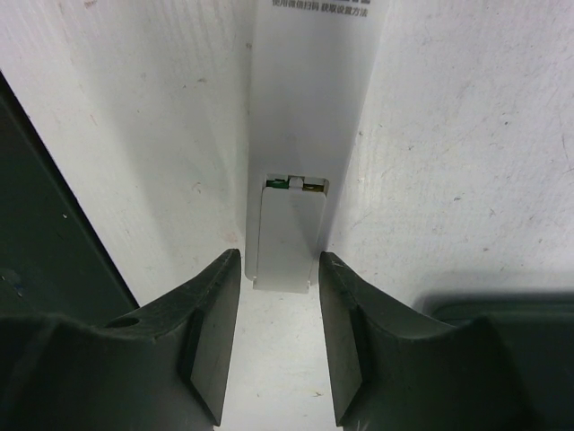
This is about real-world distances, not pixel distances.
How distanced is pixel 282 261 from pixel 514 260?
0.122m

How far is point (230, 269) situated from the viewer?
124 mm

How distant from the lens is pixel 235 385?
11.22 inches

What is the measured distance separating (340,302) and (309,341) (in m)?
0.154

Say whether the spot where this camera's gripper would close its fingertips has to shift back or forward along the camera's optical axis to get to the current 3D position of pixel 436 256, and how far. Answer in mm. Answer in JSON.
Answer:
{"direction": "forward", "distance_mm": 30}

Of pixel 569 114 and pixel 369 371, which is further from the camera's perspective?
pixel 569 114

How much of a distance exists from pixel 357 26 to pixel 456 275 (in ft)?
0.478

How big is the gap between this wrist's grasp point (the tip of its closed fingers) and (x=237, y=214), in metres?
0.031

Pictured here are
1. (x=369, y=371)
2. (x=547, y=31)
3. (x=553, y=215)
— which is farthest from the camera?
(x=553, y=215)

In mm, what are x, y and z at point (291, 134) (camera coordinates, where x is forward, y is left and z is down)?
(113, -2, -26)

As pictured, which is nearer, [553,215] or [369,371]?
[369,371]

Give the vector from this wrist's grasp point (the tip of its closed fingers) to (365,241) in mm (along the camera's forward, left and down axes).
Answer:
(25, -42, -5)

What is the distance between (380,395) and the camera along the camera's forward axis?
0.062m

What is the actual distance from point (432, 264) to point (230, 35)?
0.145 meters

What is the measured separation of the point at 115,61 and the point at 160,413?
0.112 meters

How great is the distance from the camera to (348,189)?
0.504 feet

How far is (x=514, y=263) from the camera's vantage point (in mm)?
181

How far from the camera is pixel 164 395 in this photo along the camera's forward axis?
0.061m

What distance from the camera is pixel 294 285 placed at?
0.163 meters

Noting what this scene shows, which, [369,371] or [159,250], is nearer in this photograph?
[369,371]

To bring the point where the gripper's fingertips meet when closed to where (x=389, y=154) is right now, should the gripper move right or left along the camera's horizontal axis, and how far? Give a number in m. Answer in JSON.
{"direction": "right", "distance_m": 0.045}

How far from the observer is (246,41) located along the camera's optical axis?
0.379 feet

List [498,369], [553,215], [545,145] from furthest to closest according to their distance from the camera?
[553,215] > [545,145] > [498,369]

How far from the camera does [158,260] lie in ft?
0.616

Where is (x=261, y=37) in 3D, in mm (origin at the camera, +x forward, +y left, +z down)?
(95, 6, -48)

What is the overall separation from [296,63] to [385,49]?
0.036m

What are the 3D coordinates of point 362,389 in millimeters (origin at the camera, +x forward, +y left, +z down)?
(70, -16, 35)
